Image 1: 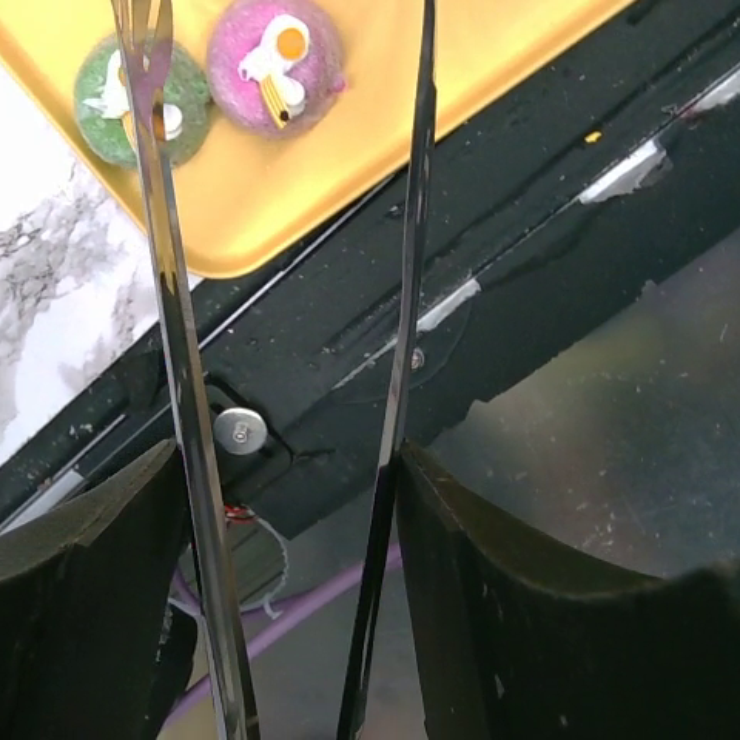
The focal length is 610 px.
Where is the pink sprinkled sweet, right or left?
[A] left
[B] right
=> [A]
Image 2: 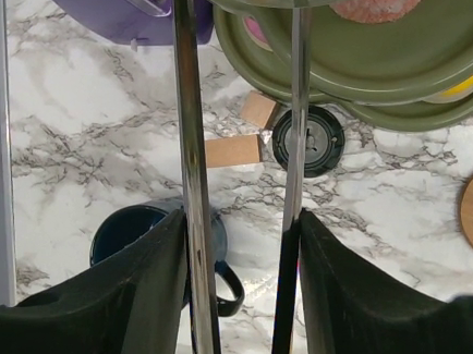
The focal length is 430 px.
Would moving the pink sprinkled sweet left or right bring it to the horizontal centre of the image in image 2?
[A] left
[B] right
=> [A]
